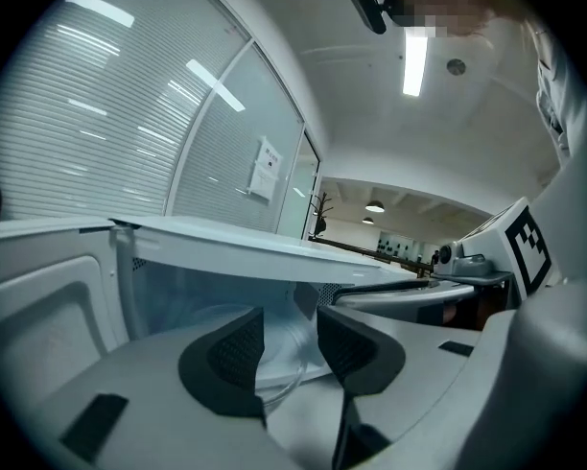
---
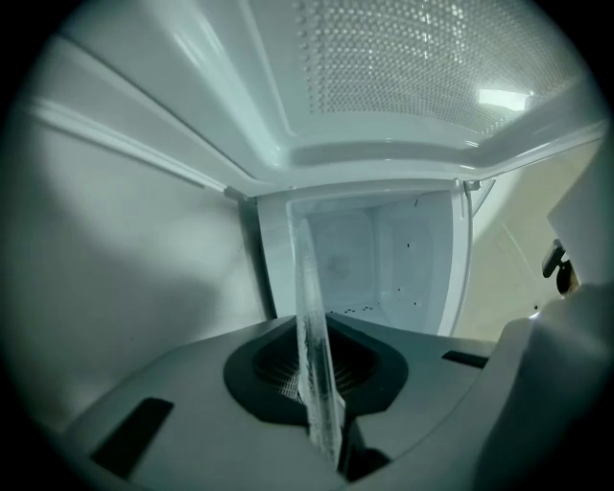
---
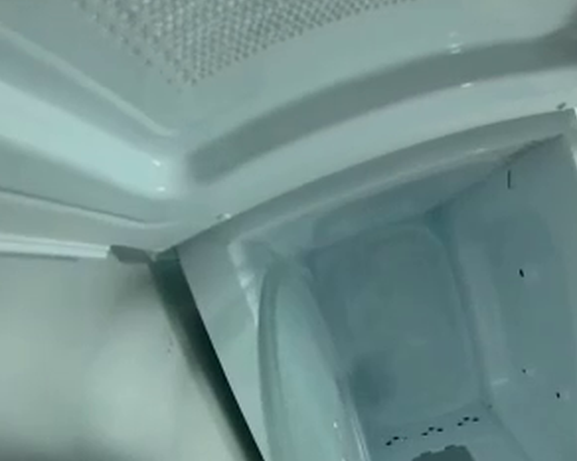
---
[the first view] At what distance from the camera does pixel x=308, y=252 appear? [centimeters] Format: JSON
{"answer_cm": 16.6}
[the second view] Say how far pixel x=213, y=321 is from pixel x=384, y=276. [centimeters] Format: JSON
{"answer_cm": 39.0}
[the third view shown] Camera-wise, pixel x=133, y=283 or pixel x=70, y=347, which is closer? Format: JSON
{"answer": "pixel x=70, y=347"}
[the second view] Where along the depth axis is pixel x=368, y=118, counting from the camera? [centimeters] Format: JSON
{"answer_cm": 5.9}
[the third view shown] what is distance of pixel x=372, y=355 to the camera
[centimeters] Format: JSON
{"answer_cm": 36.3}
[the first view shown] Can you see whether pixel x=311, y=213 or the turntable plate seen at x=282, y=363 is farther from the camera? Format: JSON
{"answer": "pixel x=311, y=213"}
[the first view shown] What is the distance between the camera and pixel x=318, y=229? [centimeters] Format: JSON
{"answer_cm": 227.4}
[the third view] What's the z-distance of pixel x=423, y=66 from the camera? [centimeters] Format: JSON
{"answer_cm": 9.2}
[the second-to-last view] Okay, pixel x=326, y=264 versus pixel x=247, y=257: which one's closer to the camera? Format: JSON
{"answer": "pixel x=247, y=257"}
